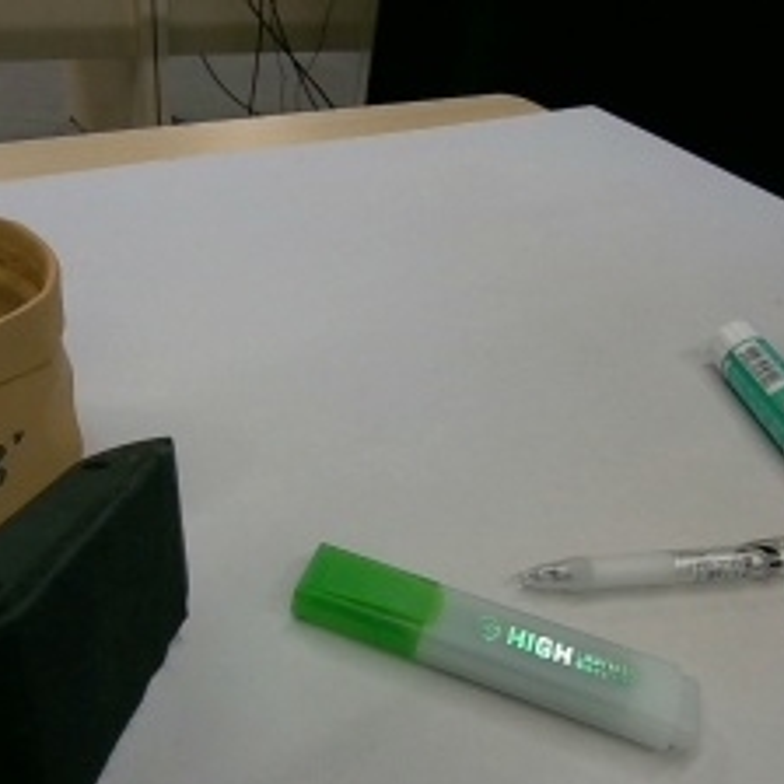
If I'm looking through this camera, how far away is the green-capped highlighter? Measure in meters. Digits only. Answer: 0.215
From this photo, how wide is the green-capped highlighter? Measure in meters. Digits only. Answer: 0.022
wondering how long the green-capped highlighter is
Measure in meters. Digits only. Answer: 0.120
